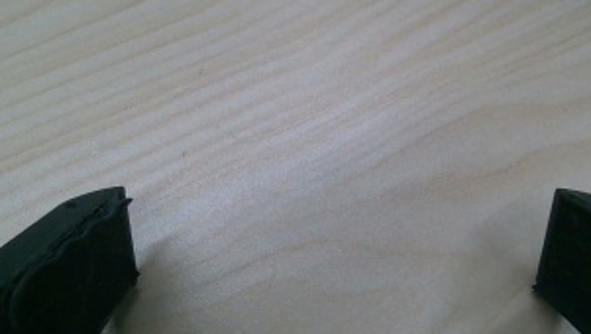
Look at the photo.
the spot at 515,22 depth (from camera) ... 0.138m.
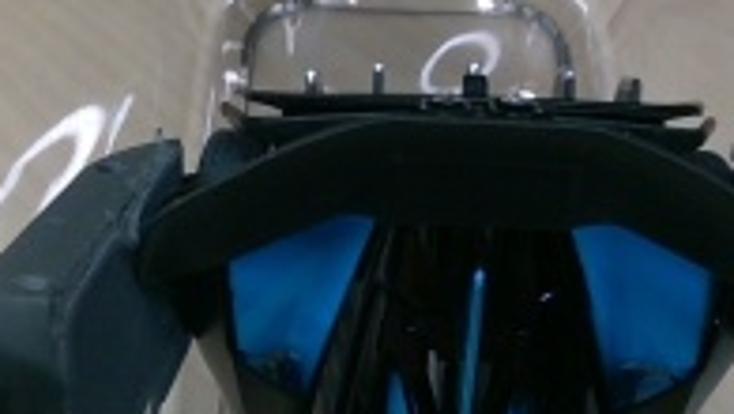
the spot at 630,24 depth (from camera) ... 0.264m.
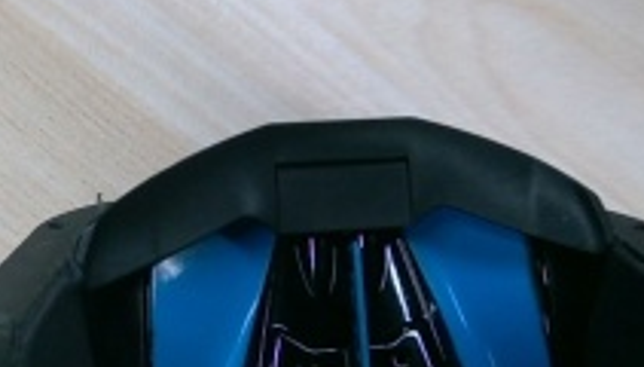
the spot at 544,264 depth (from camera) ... 0.081m.
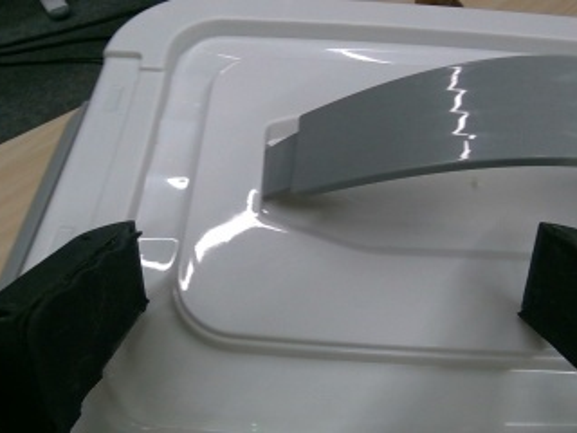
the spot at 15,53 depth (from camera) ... 1.272m.
